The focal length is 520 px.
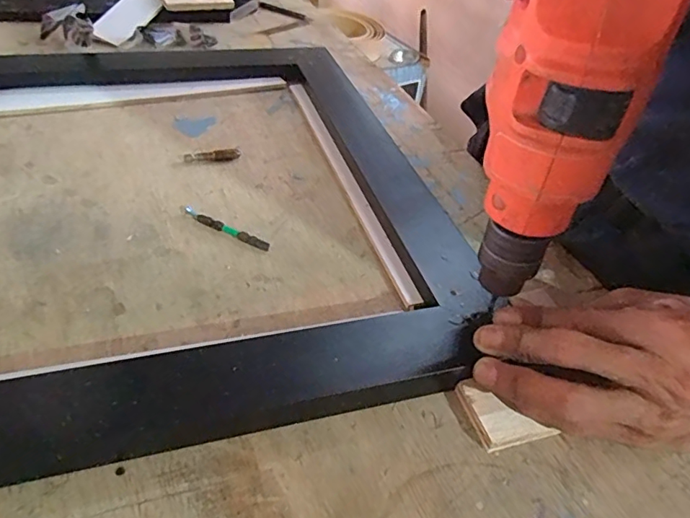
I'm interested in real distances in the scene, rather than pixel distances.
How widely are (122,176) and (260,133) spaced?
134 millimetres

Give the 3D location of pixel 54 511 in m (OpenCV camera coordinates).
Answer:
(-0.128, 0.110, 0.225)

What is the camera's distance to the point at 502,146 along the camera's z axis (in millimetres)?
240

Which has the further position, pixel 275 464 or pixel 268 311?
pixel 268 311

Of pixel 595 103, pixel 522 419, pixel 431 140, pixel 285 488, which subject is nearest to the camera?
pixel 595 103

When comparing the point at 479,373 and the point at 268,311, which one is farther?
the point at 268,311

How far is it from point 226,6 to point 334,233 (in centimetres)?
46.5

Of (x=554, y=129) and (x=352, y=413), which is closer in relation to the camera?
(x=554, y=129)

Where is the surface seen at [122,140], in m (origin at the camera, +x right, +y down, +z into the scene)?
(-0.198, -0.106, 0.454)

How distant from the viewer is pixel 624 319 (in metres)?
0.256

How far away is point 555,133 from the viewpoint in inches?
8.50

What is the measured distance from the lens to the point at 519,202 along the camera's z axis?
24.3 centimetres

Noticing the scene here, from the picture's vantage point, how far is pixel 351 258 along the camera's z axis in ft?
1.210

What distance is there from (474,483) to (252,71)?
465 millimetres

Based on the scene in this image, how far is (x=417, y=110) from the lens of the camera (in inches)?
21.54

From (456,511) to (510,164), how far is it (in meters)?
0.162

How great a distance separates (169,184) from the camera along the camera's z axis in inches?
16.21

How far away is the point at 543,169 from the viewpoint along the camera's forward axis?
22.8 cm

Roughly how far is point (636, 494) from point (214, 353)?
222 mm

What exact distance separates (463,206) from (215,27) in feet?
1.465

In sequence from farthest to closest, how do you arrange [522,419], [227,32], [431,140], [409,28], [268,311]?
[409,28] → [227,32] → [431,140] → [268,311] → [522,419]

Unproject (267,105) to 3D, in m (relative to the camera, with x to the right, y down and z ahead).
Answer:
(-0.080, -0.158, 0.530)

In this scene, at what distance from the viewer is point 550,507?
0.252 meters
